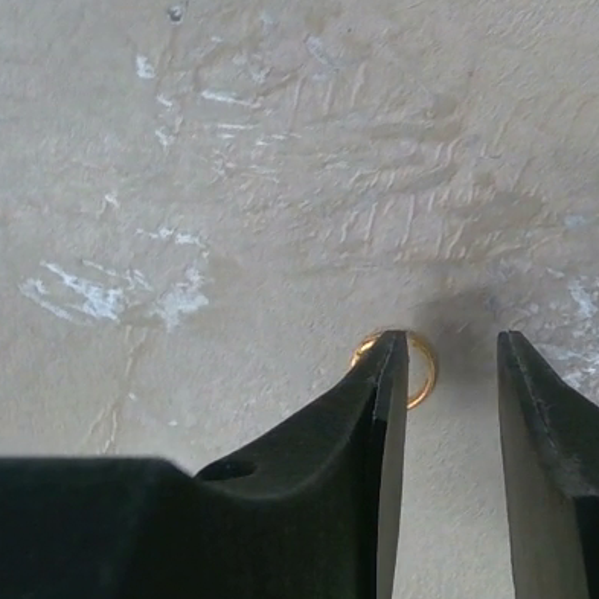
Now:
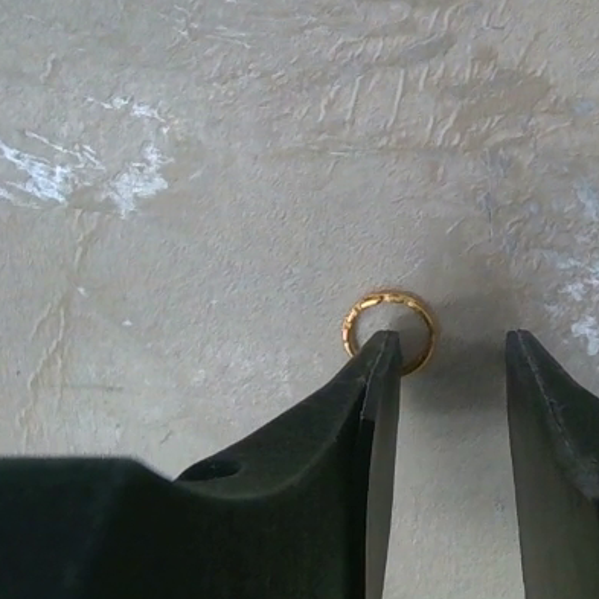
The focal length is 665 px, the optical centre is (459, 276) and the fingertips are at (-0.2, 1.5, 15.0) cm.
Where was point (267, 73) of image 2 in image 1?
[294, 203]
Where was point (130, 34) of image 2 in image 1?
[174, 175]
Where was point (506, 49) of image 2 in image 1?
[503, 174]
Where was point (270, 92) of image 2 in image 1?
[297, 218]
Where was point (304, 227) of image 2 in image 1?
[330, 333]
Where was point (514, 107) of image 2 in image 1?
[512, 223]
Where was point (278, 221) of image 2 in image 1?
[307, 329]
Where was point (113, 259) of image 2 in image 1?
[160, 368]
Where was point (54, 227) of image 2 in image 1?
[107, 342]
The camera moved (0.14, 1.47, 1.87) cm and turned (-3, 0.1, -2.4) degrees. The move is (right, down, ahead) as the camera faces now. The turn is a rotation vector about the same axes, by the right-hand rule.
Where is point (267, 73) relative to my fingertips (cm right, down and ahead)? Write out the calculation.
Same point in image 1: (294, 203)
Lens distortion: small
With the camera's turn undone = (294, 203) rotated by (3, -0.1, 2.4) degrees = (295, 161)
Disparity in y = 161 − 73 = 88 px
Pixels from centre = 161 − 276 = -115 px
Depth = (focal length × move down − pixels from centre × move ahead) / disparity = (665 × 1.47 − (-115) × 1.87) / 88 = (977.55 − (-215.05)) / 88 = 1192.6 / 88 = 13.6 cm
Right of the camera = (x − centre x) × depth / focal length = (267 − 459) × 13.6 / 665 = -3.9 cm
Down from the camera = (y − centre y) × depth / focal length = (73 − 276) × 13.6 / 665 = -4.2 cm
Offset = (right, down, depth) − fingertips = (-3.9, -4.2, 13.6) − (-0.2, 1.5, 15.0) = (-3.7, -5.7, -1.4) cm
If I closed now, would that point be between the fingertips? no
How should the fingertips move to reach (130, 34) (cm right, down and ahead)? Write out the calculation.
Same point in image 1: (174, 175)
Lens distortion: small
With the camera's turn undone = (174, 175) rotated by (3, -0.1, 2.4) degrees = (175, 127)
Disparity in y = 127 − 34 = 93 px
Pixels from centre = 127 − 276 = -149 px
Depth = (focal length × move down − pixels from centre × move ahead) / disparity = (665 × 1.47 − (-149) × 1.87) / 93 = (977.55 − (-278.63)) / 93 = 1256.18 / 93 = 13.5 cm
Right of the camera = (x − centre x) × depth / focal length = (130 − 459) × 13.5 / 665 = -6.7 cm
Down from the camera = (y − centre y) × depth / focal length = (34 − 276) × 13.5 / 665 = -4.9 cm
Offset = (right, down, depth) − fingertips = (-6.7, -4.9, 13.5) − (-0.2, 1.5, 15.0) = (-6.5, -6.4, -1.5) cm
If I closed now, would that point be between the fingertips? no
